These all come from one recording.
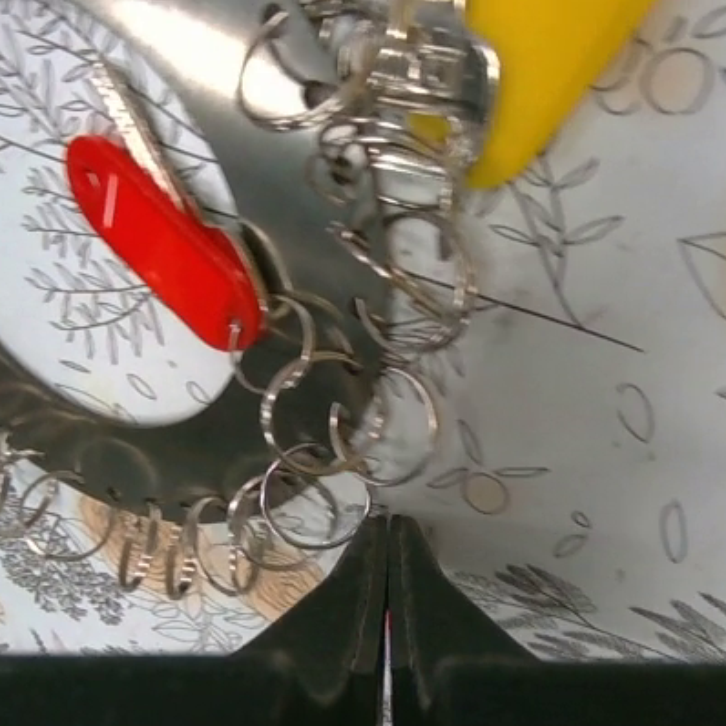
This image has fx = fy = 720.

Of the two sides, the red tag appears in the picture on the left.
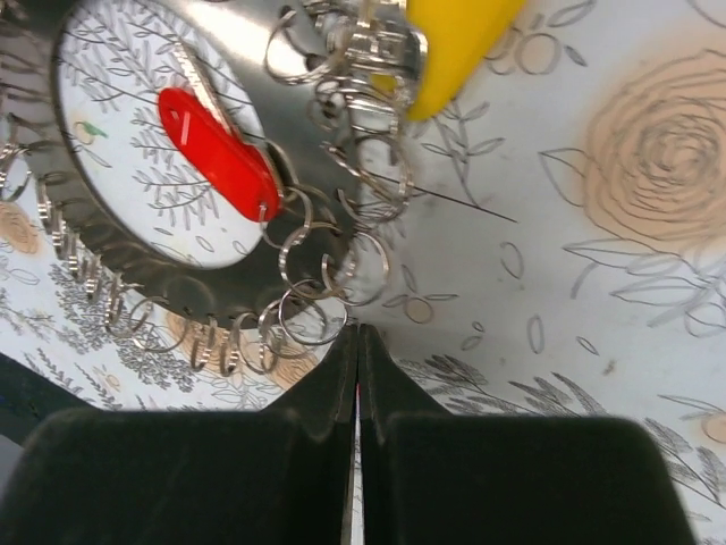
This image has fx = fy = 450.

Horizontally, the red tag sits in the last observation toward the left.
